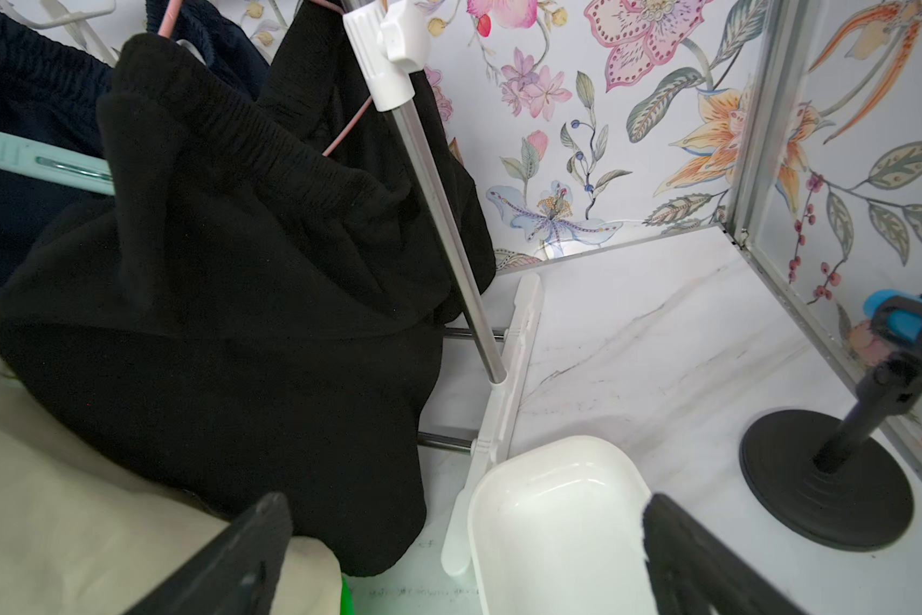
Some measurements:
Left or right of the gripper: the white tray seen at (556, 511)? right
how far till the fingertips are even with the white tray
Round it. around 7 inches
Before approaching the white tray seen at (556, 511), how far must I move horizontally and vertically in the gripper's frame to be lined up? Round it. right by 4 inches / down by 10 inches
